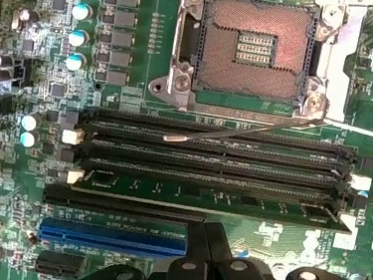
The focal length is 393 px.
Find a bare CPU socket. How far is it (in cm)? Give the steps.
Location: (252, 44)
Edges: (200, 42), (311, 57)
Span in pixels = √((311 - 200)² + (57 - 42)²) = 112 px
Physical span ≈ 5.9 cm
Distance = focal length · physical span / span in pixels = 393 · 5.9 / 112 = 20.7 cm
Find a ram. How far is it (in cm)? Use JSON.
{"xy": [232, 194], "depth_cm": 20.9}
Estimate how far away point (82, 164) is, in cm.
21.1
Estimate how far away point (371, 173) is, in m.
0.199
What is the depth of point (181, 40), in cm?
20.7
